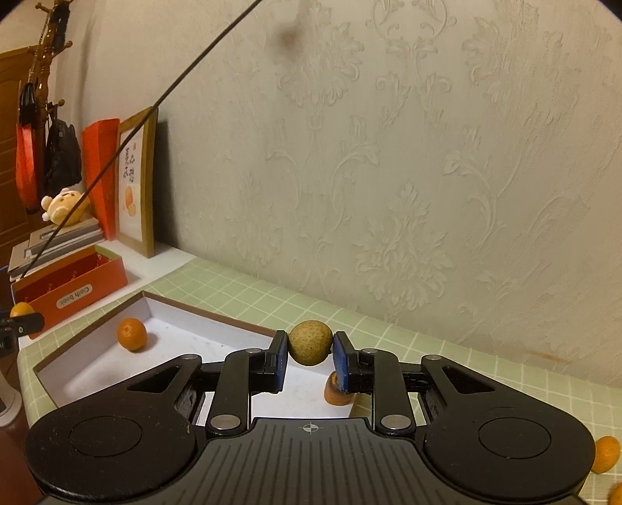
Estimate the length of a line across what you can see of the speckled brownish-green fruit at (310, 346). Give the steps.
Physical span ≈ 2.2 cm
Opposite edges: (310, 320), (310, 365)
Span in the image = 365 − 320 = 45 px
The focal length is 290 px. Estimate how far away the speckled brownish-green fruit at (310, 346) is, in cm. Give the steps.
Depth = focal length × physical span ÷ span in the image = 290 × 2.2 ÷ 45 = 14.2 cm
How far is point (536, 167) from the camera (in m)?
0.230
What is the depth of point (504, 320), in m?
0.310
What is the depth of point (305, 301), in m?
0.437
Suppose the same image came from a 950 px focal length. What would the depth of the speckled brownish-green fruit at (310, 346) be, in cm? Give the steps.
Depth = focal length × physical span ÷ span in the image = 950 × 2.2 ÷ 45 = 46.4 cm
